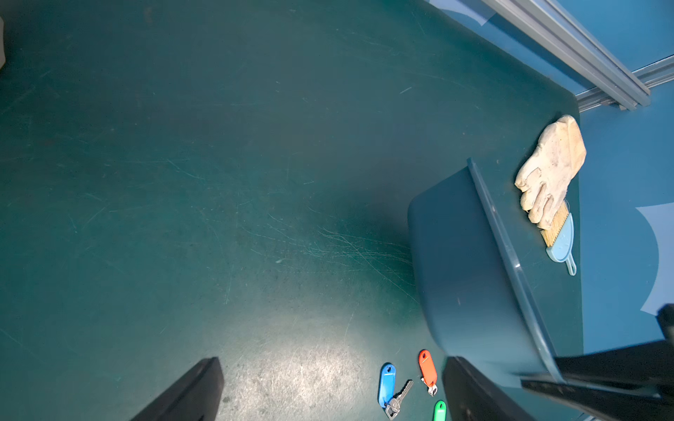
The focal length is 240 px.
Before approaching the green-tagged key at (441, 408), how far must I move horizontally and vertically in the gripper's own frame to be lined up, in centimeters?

Go 15.3 cm to the right and 28.5 cm down.

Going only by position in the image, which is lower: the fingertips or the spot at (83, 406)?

The spot at (83, 406) is lower in the image.

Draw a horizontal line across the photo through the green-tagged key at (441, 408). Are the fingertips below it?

No.

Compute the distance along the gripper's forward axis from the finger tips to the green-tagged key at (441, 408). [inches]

About 4.9 in along the axis.

